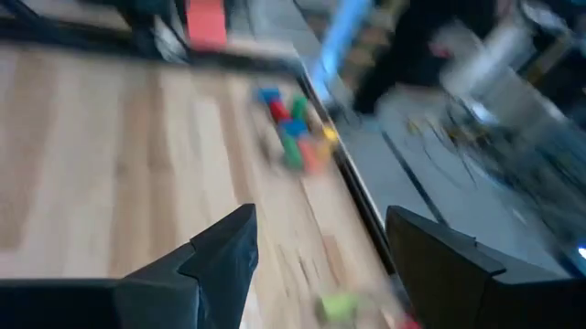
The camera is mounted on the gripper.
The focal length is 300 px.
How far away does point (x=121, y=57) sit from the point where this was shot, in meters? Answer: 0.600 meters
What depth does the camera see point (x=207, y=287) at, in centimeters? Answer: 6.2 centimeters
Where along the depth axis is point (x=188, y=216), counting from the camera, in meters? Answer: 0.436 meters
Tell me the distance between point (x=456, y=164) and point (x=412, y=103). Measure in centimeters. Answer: 78.0 centimeters
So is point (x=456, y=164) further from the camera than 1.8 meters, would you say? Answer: Yes
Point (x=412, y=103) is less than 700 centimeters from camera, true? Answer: Yes
